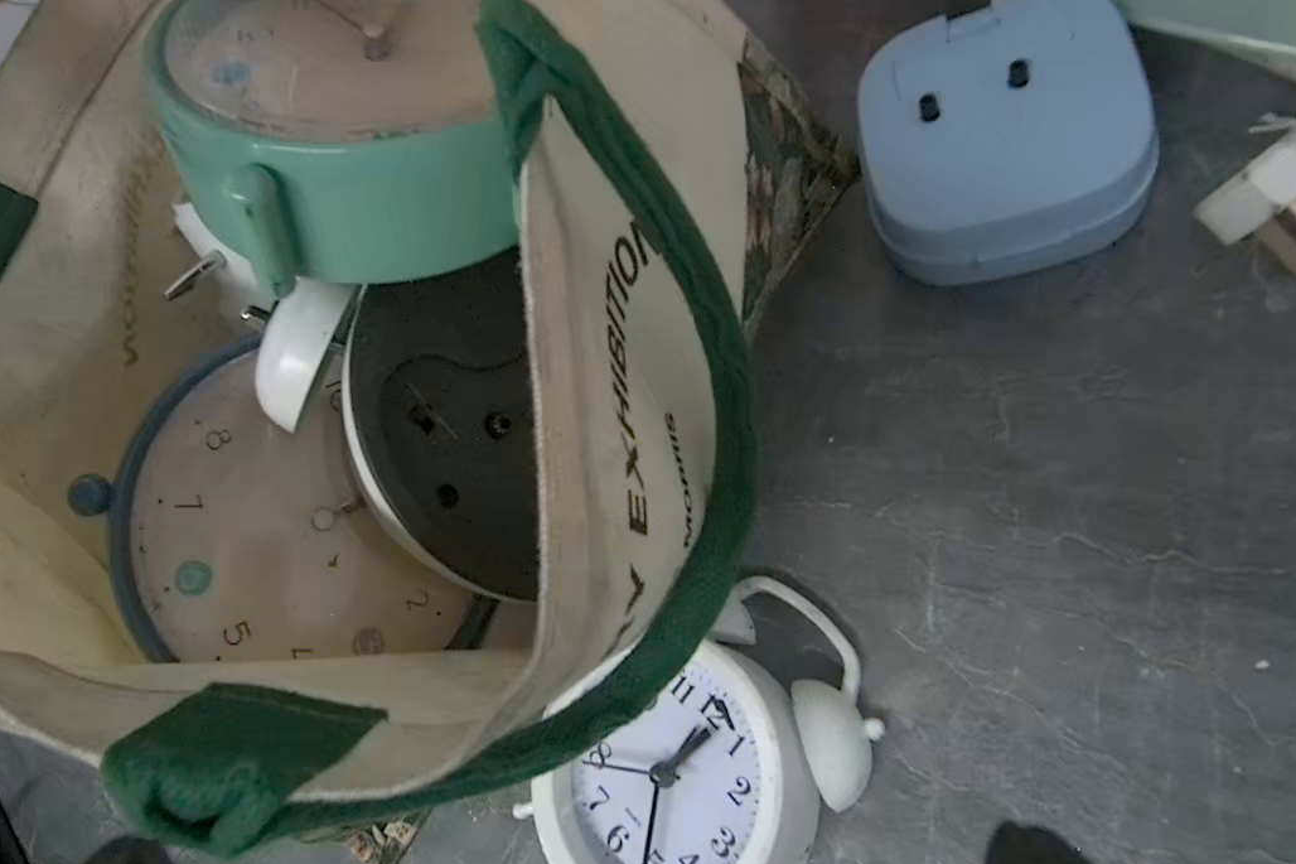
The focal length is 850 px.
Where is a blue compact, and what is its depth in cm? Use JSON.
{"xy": [1010, 122], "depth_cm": 28.8}
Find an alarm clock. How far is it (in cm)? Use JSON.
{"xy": [682, 816], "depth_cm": 26.7}
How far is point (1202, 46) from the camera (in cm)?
30.6
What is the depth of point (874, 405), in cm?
31.6
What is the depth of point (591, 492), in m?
0.154
